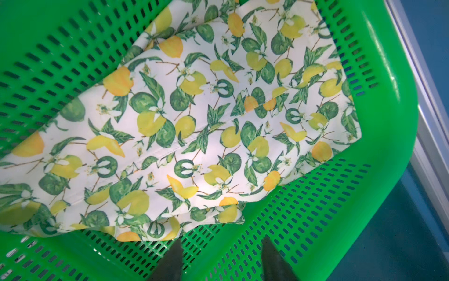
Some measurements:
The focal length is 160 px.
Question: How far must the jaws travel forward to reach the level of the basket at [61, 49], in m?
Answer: 0.081 m

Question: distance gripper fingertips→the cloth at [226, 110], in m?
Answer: 0.109 m

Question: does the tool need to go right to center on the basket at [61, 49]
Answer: no

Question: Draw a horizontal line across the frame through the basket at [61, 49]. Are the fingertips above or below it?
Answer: below

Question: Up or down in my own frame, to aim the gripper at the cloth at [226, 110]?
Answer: up

